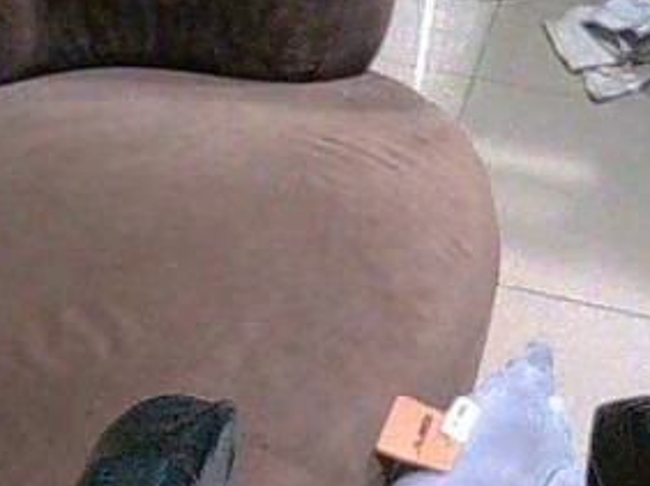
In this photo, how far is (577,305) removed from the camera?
46.31 inches

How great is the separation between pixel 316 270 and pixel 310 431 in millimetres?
124

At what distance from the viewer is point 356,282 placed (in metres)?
0.63

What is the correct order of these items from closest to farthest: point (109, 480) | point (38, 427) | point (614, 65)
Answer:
point (109, 480)
point (38, 427)
point (614, 65)

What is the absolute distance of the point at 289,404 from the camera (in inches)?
21.77

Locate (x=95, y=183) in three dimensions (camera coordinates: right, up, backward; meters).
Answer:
(-0.166, 0.042, -0.692)

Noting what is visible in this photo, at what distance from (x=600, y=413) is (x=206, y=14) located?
2.664 feet

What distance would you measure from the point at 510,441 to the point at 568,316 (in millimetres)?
622

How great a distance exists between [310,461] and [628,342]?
0.70 m

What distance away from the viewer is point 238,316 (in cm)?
58.5

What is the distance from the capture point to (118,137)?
75.6cm

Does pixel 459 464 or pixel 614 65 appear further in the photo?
pixel 614 65

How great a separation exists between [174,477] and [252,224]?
582mm

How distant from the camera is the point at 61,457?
500 mm

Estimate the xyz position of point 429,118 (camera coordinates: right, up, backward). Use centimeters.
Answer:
(9.2, 10.8, -84.5)

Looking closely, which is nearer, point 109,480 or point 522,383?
point 109,480

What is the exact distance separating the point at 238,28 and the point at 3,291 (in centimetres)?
37.6

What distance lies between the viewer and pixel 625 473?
9.1cm

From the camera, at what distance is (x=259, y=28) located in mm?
865

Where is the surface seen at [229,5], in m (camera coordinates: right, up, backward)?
(-0.084, 0.207, -0.858)

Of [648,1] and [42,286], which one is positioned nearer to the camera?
[42,286]

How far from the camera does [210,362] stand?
555 mm

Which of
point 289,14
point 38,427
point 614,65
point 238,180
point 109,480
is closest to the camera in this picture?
point 109,480
